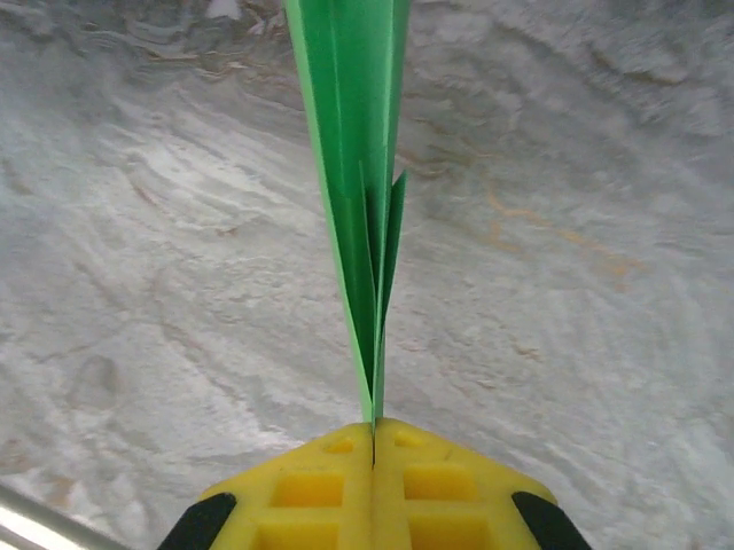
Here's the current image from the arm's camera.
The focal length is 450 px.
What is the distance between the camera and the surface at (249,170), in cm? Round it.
23 centimetres
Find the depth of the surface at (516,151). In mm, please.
195 millimetres
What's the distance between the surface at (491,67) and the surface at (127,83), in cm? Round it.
21 centimetres
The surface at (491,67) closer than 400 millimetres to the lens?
yes
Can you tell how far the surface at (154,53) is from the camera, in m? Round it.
0.26 metres
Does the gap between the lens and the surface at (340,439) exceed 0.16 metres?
no
